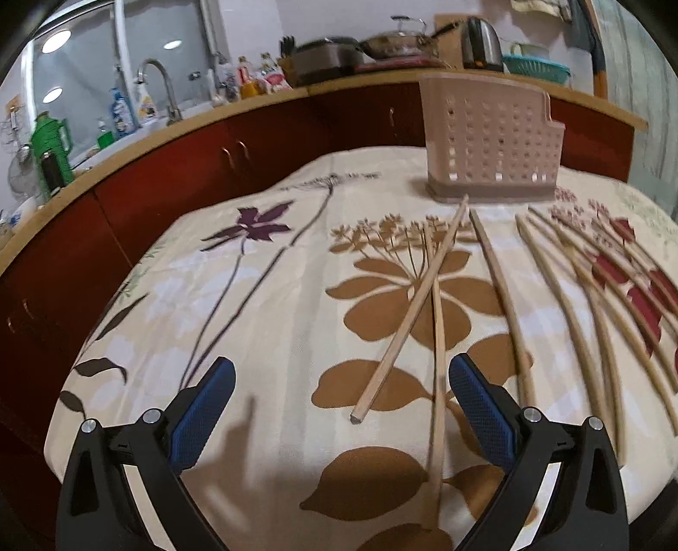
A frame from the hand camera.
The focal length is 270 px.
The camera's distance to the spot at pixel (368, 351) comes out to 15 cm.
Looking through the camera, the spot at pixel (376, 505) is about 8 cm away.
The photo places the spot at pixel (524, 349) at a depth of 12 cm.
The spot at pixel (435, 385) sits 13 cm from the camera.
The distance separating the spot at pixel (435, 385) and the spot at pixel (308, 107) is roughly 102 cm.
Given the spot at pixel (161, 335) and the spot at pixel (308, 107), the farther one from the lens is the spot at pixel (308, 107).
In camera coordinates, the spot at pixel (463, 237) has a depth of 23 cm.
